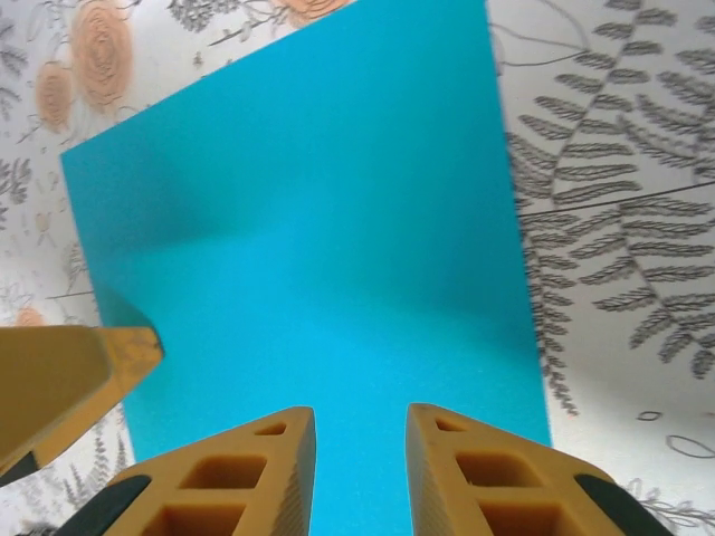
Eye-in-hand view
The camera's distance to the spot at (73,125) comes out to 19.0 cm.
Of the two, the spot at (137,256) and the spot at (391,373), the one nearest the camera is the spot at (391,373).
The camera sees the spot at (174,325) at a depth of 17.8 cm.
